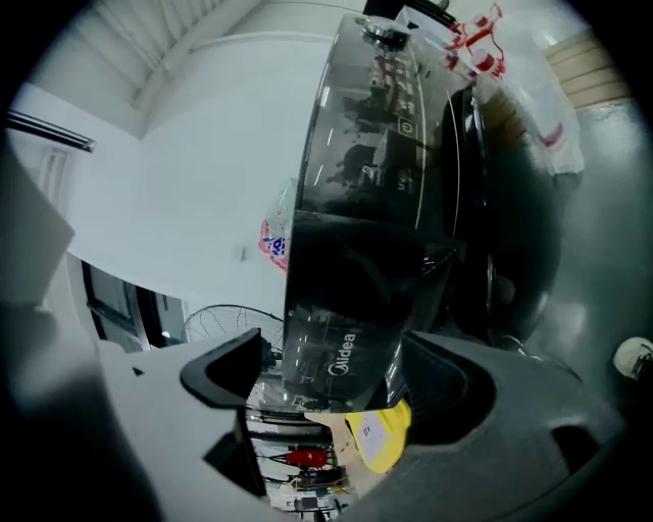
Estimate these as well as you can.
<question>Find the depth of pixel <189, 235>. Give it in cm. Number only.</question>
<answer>80</answer>
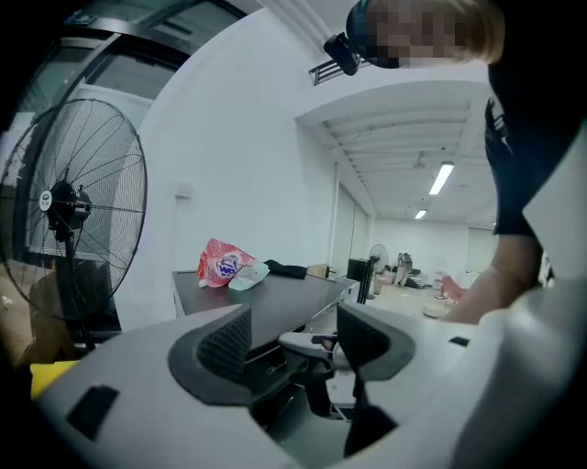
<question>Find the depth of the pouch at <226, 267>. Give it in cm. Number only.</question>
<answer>42</answer>
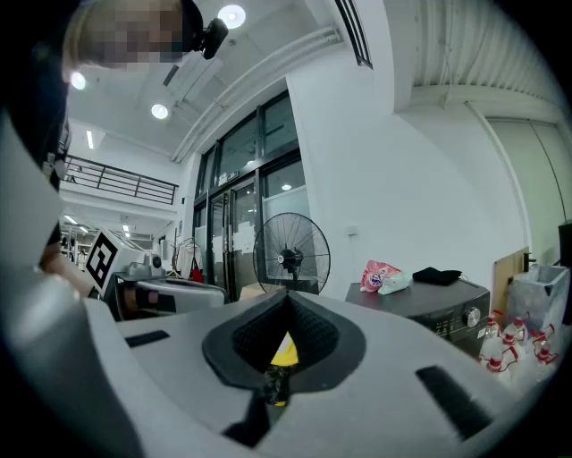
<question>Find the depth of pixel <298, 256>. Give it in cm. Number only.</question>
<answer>118</answer>
